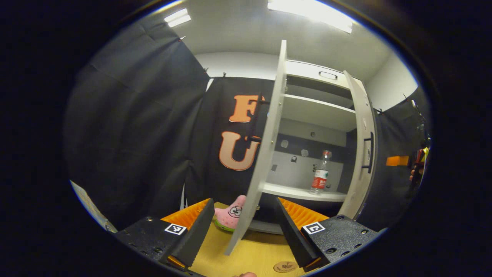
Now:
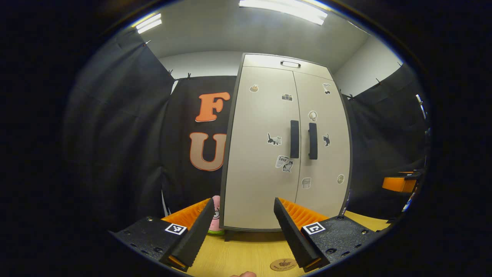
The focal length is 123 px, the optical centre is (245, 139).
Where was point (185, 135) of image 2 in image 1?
[216, 133]
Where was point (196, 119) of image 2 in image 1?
[230, 119]
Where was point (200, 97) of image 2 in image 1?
[235, 97]
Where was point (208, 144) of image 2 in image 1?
[239, 145]
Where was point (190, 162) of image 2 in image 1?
[219, 160]
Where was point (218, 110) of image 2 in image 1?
[252, 112]
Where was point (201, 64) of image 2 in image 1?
[236, 65]
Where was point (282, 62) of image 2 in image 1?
[320, 72]
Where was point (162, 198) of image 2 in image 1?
[183, 192]
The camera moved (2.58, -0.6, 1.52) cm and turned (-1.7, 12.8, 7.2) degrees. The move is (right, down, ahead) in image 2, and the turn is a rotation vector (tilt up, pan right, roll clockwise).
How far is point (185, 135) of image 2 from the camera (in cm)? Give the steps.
Match in image 1: (216, 133)
Lens distortion: too large to triangulate
Estimated depth ≈ 91.2 cm
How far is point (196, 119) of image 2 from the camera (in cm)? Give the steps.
Match in image 1: (230, 119)
Lens distortion: small
Corrected for the turn = (230, 119) rotated by (1.7, -12.8, -7.2) degrees = (198, 118)
Shift in x = 198 − 196 = 2 px, too small to triangulate
Estimated depth ≈ 94.5 cm
